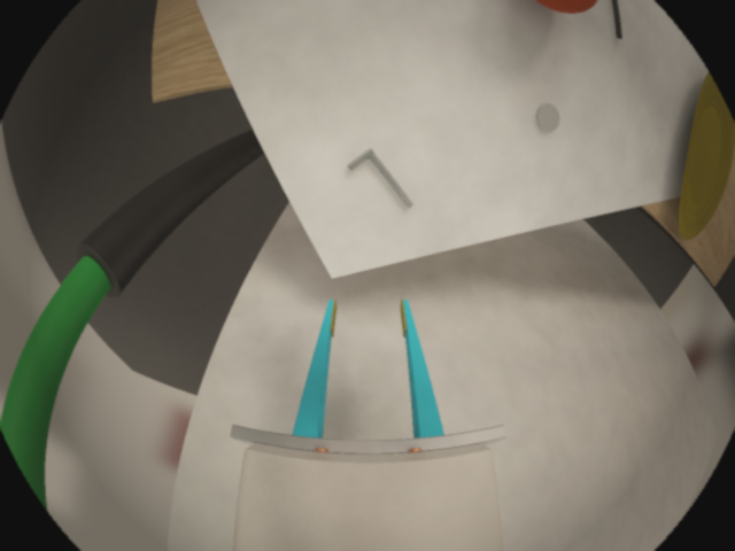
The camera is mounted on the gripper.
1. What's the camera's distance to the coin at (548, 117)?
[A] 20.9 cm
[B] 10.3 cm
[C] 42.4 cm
[B]
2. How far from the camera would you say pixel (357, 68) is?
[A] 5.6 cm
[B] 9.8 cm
[B]
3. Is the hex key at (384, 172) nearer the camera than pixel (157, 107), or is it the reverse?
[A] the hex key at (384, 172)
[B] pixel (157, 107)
[A]
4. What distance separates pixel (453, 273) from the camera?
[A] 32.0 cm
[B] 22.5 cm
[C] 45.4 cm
[C]
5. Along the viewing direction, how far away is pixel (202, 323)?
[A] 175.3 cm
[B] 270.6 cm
[A]
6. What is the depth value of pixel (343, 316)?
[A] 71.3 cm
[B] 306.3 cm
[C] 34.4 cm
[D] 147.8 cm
[C]
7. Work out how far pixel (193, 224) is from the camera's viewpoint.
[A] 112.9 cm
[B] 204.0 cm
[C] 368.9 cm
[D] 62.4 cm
[A]
